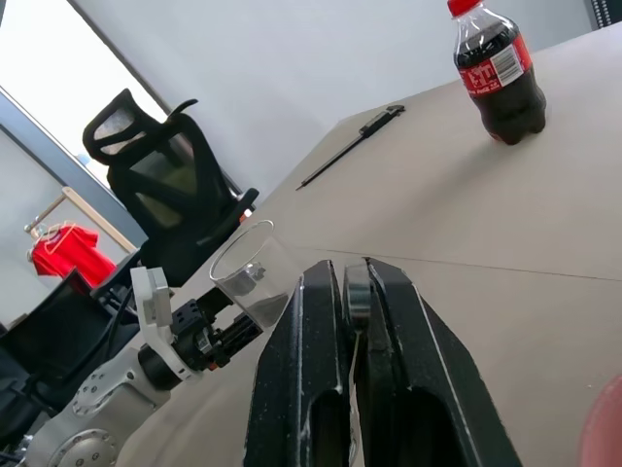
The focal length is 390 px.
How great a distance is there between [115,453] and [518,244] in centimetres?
36.1

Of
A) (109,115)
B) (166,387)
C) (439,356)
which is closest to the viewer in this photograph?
(439,356)

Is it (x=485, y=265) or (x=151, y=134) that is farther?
(x=151, y=134)

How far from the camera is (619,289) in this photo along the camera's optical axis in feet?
0.70

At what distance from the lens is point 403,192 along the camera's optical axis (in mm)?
447

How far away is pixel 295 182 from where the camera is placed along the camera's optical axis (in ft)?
2.47

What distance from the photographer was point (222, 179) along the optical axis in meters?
1.11

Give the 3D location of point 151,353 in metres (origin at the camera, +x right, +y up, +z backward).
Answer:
(-0.136, -0.106, -0.336)

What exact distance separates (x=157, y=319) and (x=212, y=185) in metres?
0.84

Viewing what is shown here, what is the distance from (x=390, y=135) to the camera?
2.042 ft

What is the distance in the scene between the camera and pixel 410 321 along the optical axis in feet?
0.22

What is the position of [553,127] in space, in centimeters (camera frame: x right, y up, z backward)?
(23.7, 10.0, -36.1)

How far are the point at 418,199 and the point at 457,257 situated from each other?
119 mm

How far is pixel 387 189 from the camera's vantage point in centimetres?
48.0

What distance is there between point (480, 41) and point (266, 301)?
29.7cm

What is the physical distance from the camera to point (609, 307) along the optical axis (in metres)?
0.21

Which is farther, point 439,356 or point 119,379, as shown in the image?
point 119,379
